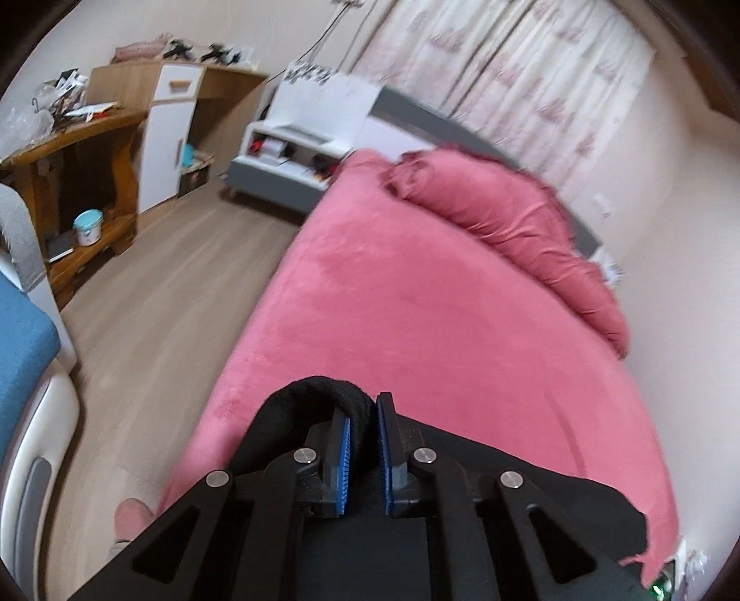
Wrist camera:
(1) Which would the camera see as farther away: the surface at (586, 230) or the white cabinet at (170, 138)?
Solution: surface at (586, 230)
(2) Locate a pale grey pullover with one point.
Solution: pale grey pullover not found
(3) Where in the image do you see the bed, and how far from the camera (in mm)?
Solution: (508, 222), 877mm
